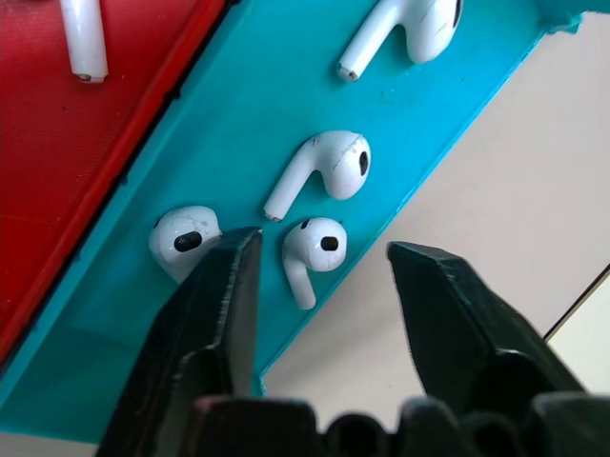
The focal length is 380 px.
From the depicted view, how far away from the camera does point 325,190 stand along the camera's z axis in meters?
0.108

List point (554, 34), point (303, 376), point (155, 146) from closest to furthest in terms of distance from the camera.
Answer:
point (155, 146), point (554, 34), point (303, 376)

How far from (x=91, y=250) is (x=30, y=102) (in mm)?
37

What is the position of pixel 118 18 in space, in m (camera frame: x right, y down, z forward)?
(-0.037, -0.042, 0.076)

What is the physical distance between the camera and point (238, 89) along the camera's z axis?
0.290ft

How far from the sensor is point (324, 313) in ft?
0.429

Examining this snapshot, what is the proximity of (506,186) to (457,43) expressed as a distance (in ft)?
0.187

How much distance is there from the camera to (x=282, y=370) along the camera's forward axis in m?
0.137

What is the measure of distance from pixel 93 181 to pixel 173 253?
31mm

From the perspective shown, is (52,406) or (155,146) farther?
(52,406)

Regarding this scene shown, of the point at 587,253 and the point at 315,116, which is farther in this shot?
the point at 587,253

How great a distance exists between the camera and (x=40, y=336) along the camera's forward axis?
0.071m

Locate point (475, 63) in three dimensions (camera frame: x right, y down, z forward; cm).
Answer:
(4.9, -4.6, 10.6)

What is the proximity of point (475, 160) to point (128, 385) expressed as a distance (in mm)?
117

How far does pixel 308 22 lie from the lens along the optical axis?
0.087 m

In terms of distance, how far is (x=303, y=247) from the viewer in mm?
106

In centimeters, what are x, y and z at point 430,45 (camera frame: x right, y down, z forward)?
(3.2, -4.4, 9.1)

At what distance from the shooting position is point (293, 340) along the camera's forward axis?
13.2 cm

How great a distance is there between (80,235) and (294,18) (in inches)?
2.56

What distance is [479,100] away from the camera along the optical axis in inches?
4.42

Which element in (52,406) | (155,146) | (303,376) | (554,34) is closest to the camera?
(155,146)

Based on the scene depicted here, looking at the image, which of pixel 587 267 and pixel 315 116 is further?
pixel 587 267

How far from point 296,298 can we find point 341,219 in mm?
29
